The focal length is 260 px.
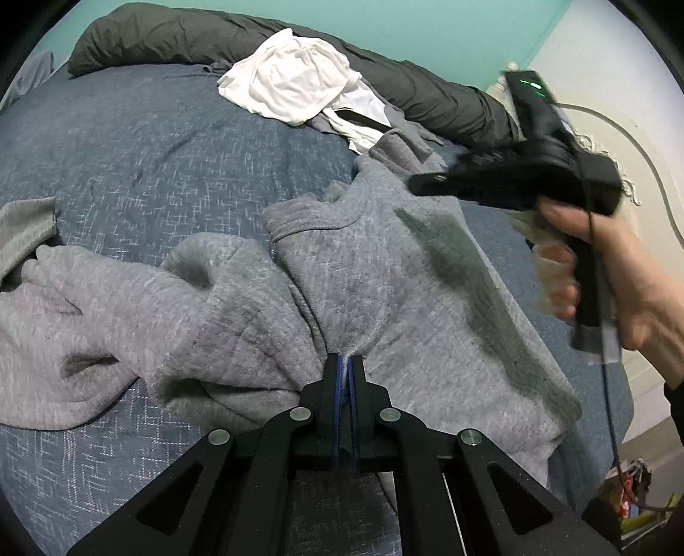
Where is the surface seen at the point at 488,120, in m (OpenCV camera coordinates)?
(0.575, -0.680, 0.751)

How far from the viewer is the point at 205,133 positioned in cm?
27.7

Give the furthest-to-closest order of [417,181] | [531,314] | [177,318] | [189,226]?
[531,314]
[417,181]
[189,226]
[177,318]

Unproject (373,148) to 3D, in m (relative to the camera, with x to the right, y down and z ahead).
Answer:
(0.053, -0.236, 0.381)

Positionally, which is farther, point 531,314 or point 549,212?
point 531,314

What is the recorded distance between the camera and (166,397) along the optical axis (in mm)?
95

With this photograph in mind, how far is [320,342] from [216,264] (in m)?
0.065

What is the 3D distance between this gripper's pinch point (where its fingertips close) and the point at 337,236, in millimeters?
74

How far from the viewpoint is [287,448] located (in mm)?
62

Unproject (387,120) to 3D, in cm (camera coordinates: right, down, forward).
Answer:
(10.4, -39.1, 49.9)

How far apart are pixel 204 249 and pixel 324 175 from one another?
0.810ft

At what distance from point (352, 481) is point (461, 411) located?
0.091m

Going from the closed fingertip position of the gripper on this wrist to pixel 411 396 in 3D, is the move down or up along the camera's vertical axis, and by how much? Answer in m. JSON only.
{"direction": "down", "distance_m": 0.032}

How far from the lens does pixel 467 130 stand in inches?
31.28

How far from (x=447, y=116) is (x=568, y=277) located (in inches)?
35.75

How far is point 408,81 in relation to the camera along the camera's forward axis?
26.41 inches

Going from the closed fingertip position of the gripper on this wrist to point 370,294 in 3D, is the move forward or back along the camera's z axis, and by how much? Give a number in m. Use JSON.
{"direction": "forward", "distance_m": 0.027}

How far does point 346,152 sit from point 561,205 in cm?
35.8

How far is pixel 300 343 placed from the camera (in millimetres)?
124

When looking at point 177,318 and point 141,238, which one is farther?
point 141,238

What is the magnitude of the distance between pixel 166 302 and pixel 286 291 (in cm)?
6.0

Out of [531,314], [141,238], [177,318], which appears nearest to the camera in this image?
[177,318]

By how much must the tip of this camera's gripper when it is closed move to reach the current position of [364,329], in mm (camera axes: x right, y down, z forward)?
(14, -15, 19)

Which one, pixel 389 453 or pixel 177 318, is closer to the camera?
pixel 389 453

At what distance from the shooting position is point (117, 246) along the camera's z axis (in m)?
0.150

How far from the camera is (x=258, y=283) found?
118 mm

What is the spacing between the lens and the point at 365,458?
6.4 cm
